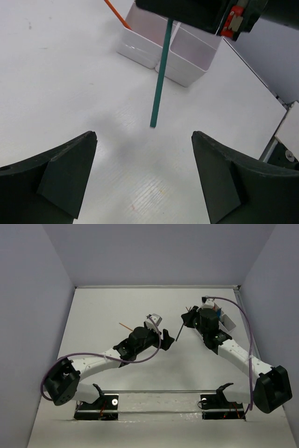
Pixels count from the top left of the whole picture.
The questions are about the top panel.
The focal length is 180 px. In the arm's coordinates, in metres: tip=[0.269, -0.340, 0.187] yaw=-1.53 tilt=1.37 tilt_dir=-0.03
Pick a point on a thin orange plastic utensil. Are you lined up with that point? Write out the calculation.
Thin orange plastic utensil: pixel (117, 14)
Where the gripper would land if lowered straight down: (110, 170)
Offset right in the picture ≈ -0.027 m (measured parallel to the ground, though from here the point appears right of the landing spot)
Offset up in the picture ≈ 0.240 m
Picture right, in the arm's axes = (cos(yaw), sin(yaw)) = (cos(-1.53), sin(-1.53)) = (0.041, -0.999)
Picture up, in the arm's axes = (-sin(yaw), cos(yaw)) = (0.999, 0.041)
Move = offset right × picture right + offset up × picture up = -0.027 × (0.041, -0.999) + 0.240 × (0.999, 0.041) = (0.239, 0.037) m
Goal = tip + move = (0.269, -0.340) + (0.239, 0.037) = (0.508, -0.303) m
Length of the move = √(0.239² + 0.037²) = 0.242 m
Lined up (within 0.02 m)? 0.242 ≥ 0.02, so no
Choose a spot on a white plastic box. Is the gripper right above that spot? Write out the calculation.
White plastic box: pixel (187, 70)
Where the gripper would land if lowered straight down: (110, 170)
Offset right in the picture ≈ 0.127 m
Offset up in the picture ≈ 0.196 m
Picture right, in the arm's axes = (cos(yaw), sin(yaw)) = (cos(-1.53), sin(-1.53)) = (0.041, -0.999)
Picture up, in the arm's axes = (-sin(yaw), cos(yaw)) = (0.999, 0.041)
Move = offset right × picture right + offset up × picture up = 0.127 × (0.041, -0.999) + 0.196 × (0.999, 0.041) = (0.201, -0.119) m
Goal = tip + move = (0.269, -0.340) + (0.201, -0.119) = (0.470, -0.459) m
Length of the move = √(0.201² + (-0.119)²) = 0.234 m
Lined up (within 0.02 m)? 0.234 ≥ 0.02, so no
